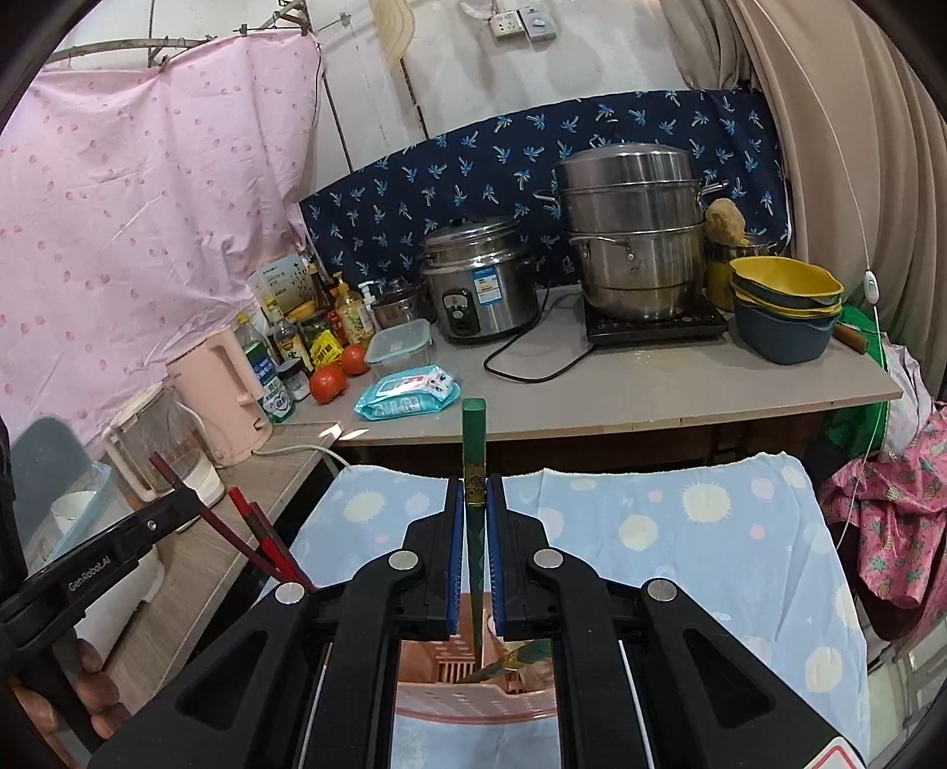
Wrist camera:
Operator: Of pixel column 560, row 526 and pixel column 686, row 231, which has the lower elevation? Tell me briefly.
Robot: The one that's lower is pixel column 560, row 526.
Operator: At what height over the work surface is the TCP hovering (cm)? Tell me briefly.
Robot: The tool tip's height over the work surface is 25.4 cm.
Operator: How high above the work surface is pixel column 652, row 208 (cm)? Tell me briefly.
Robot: Relative to the work surface, the height of pixel column 652, row 208 is 25.2 cm.
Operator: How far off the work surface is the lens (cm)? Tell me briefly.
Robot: The camera is 35.5 cm above the work surface.
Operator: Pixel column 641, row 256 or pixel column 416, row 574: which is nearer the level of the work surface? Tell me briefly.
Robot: The one that's lower is pixel column 641, row 256.
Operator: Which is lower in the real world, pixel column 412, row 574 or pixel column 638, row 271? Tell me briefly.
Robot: The one that's lower is pixel column 638, row 271.
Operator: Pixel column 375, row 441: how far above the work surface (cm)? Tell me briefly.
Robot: Measured up from the work surface, pixel column 375, row 441 is at 0.0 cm.
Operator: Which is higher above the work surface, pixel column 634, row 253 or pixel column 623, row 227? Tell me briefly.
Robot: Of pixel column 634, row 253 and pixel column 623, row 227, pixel column 623, row 227 is higher.
